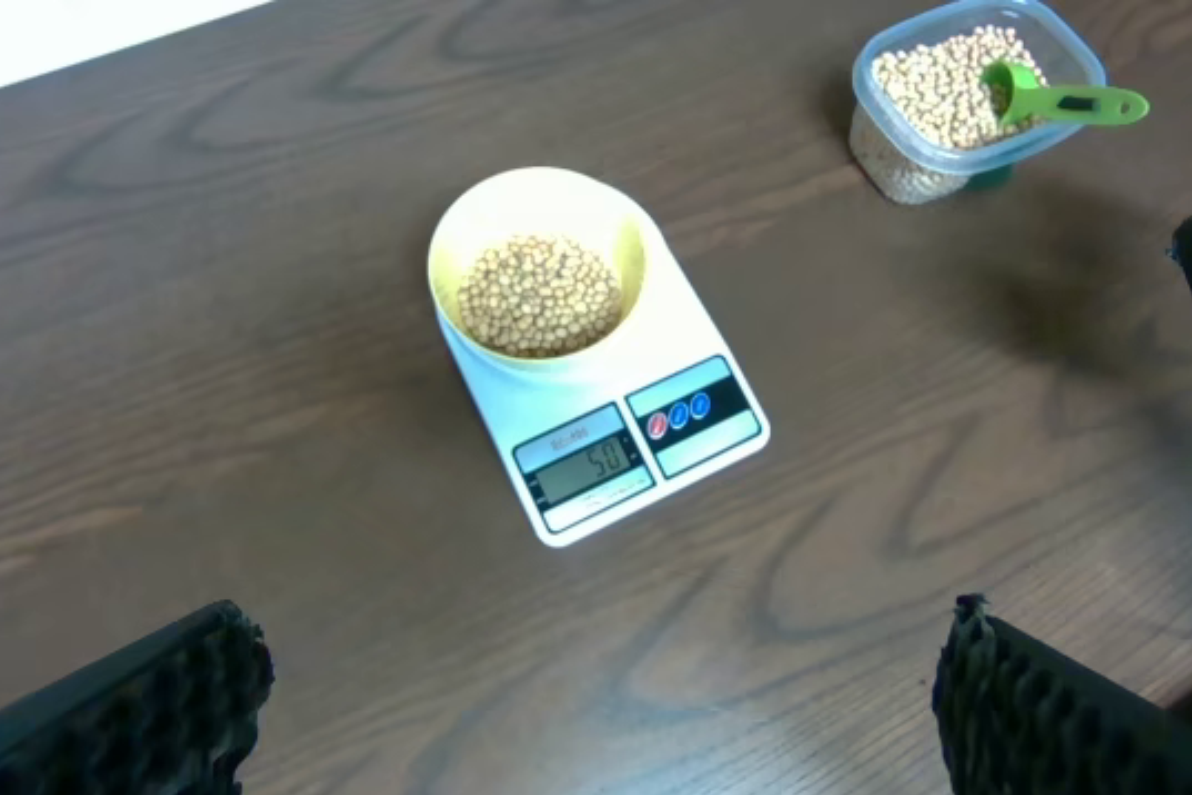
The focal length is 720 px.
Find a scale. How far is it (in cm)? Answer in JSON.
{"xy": [627, 418], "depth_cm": 42.5}
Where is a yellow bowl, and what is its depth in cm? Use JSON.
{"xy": [538, 200], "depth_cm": 41.8}
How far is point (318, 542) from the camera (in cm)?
40.9
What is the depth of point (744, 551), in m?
0.420
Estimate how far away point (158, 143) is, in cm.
50.0
